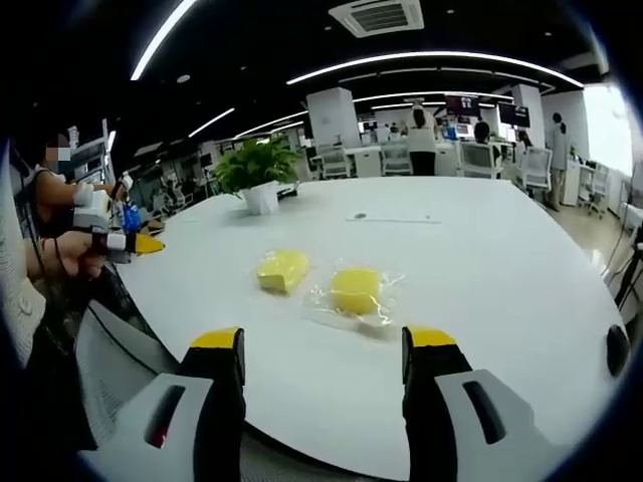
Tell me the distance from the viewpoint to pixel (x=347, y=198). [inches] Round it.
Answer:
34 inches
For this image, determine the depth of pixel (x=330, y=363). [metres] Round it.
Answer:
0.24 metres
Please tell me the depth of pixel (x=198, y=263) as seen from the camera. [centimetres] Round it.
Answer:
57 centimetres
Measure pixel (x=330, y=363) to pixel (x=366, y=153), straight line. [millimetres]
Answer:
3293 millimetres
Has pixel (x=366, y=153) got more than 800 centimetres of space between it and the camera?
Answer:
no
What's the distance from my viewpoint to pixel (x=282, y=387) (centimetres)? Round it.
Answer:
21 centimetres
